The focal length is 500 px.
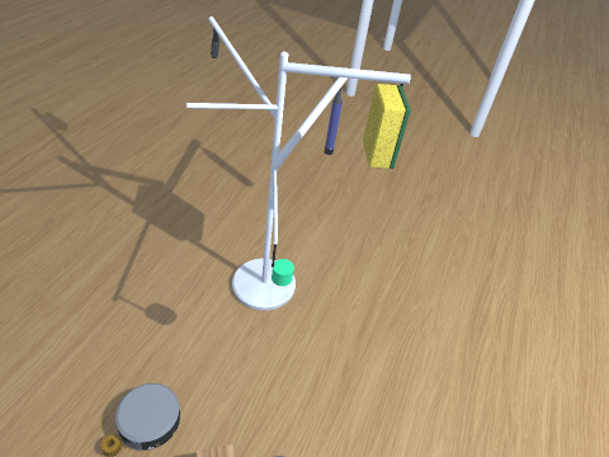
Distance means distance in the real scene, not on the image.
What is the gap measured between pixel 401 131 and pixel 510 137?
96.4cm

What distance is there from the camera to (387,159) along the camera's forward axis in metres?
0.621

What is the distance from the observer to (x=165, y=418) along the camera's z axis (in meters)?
0.713

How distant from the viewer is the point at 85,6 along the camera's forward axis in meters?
1.711

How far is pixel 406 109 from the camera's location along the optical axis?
57.3 centimetres

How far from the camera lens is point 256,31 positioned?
1.733 meters

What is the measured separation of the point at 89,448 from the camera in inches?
27.88

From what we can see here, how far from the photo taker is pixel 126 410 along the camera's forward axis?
715 mm

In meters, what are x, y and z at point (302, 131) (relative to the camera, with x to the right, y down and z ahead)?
(-0.002, -0.148, 0.764)

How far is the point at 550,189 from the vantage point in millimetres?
1259

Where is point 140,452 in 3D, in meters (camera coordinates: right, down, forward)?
(-0.225, 0.308, 0.711)

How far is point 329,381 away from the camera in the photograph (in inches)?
32.16

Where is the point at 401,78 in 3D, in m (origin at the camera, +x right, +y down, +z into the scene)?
(0.117, -0.181, 0.598)

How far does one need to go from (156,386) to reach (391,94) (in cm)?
52.3

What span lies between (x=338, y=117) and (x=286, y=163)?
0.381 m

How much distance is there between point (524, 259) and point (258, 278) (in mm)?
572

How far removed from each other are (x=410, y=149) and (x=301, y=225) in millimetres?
432
